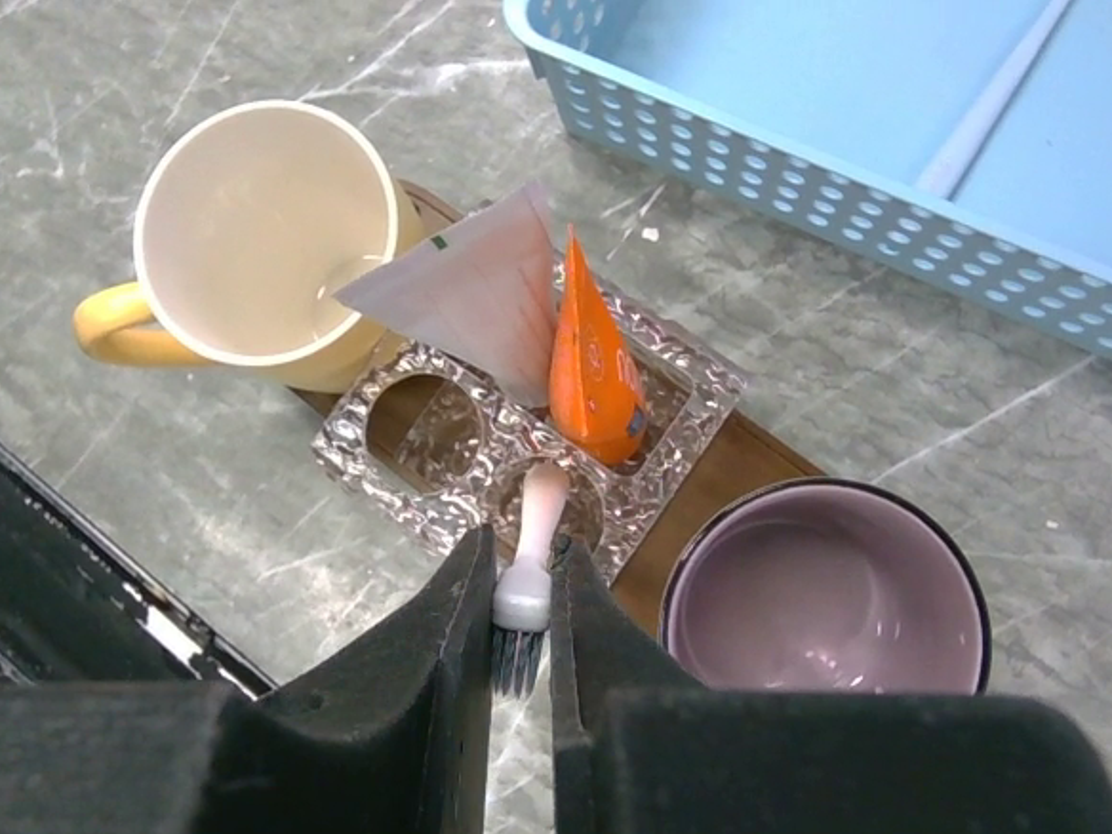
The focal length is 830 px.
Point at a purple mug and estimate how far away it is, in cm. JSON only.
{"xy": [825, 585], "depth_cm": 30.0}
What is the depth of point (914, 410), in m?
0.339
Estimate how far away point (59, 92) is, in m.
0.400
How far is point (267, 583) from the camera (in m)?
0.364
